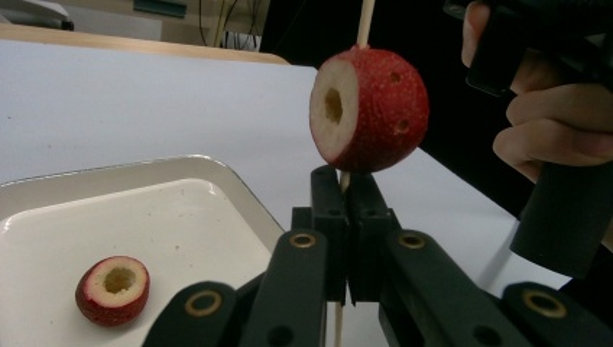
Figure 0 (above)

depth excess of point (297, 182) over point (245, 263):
3.7 in
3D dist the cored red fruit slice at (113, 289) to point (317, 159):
9.1 in
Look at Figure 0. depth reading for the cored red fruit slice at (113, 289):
5.9 in
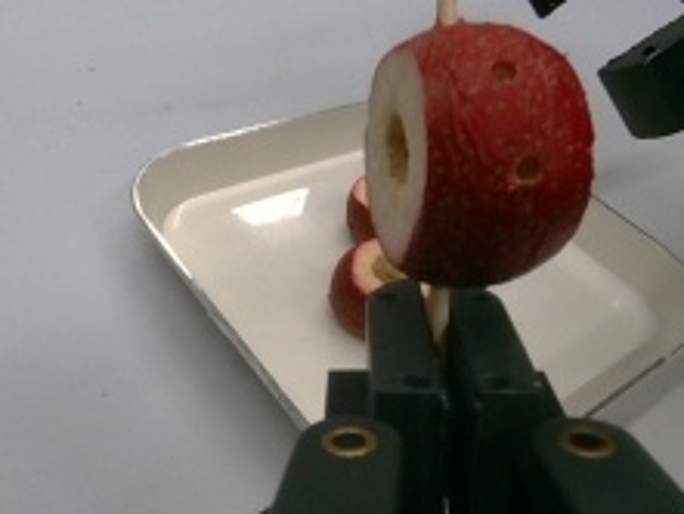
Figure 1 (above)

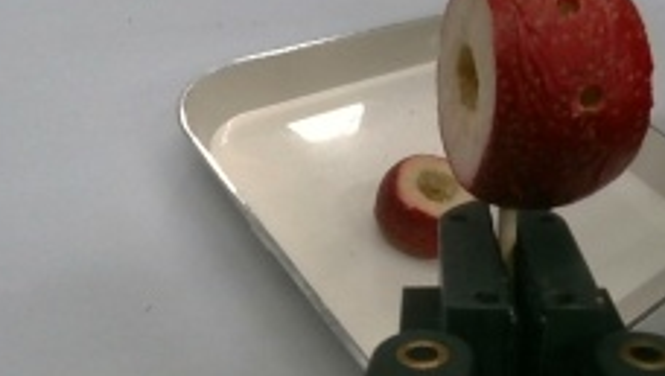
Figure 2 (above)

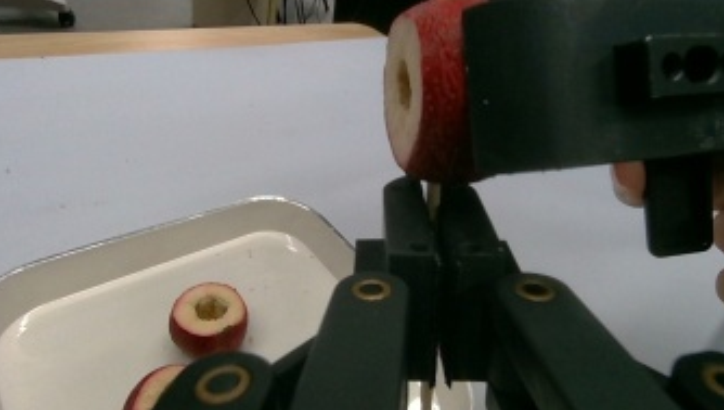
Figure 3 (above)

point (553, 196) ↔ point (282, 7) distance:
56.9 in
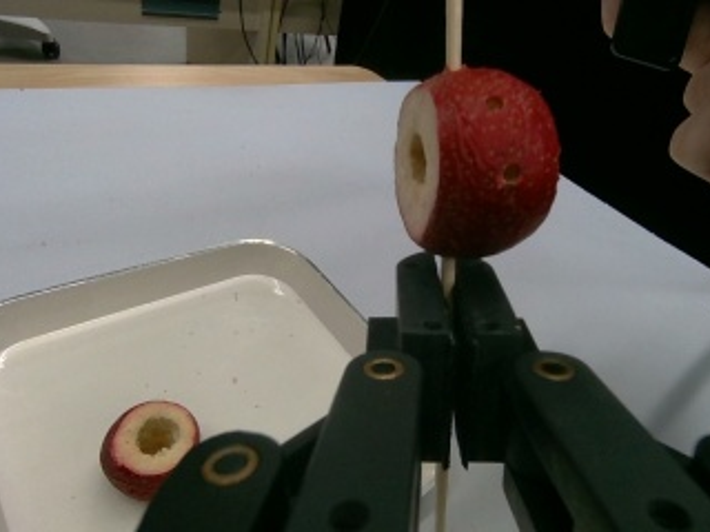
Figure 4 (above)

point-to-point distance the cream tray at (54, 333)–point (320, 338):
4.4 in
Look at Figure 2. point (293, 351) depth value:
6.5 in
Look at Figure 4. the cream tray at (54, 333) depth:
8.1 in
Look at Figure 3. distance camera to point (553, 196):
13.8 in
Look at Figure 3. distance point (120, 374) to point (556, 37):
7.3 in
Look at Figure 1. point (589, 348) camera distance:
8.4 in
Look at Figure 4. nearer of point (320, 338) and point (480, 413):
point (480, 413)
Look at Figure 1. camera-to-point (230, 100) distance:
11.6 in
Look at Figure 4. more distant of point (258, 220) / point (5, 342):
point (258, 220)
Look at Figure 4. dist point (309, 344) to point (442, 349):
6.3 in
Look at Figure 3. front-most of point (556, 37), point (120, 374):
point (556, 37)
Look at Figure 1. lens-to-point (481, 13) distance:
16.7 in
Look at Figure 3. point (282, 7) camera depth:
61.8 in
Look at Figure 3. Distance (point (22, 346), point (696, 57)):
8.7 in
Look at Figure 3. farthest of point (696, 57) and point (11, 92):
point (11, 92)
